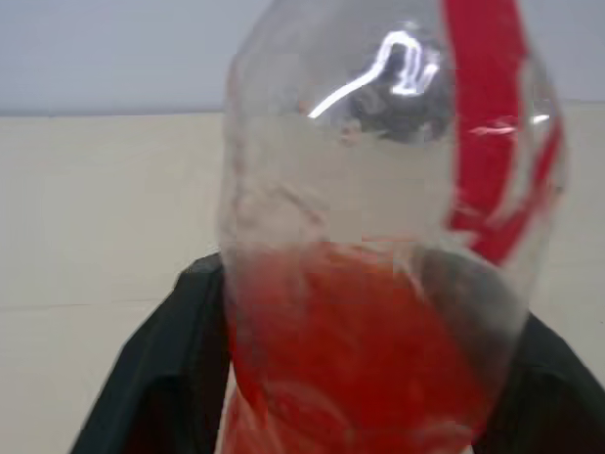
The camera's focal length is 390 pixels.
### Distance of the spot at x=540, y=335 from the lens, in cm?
~7 cm

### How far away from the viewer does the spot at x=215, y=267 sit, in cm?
~8 cm

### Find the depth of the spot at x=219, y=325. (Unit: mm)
~72 mm

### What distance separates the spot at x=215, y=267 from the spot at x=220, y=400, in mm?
~25 mm

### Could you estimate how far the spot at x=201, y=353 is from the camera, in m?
~0.06 m

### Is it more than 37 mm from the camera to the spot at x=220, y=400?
yes

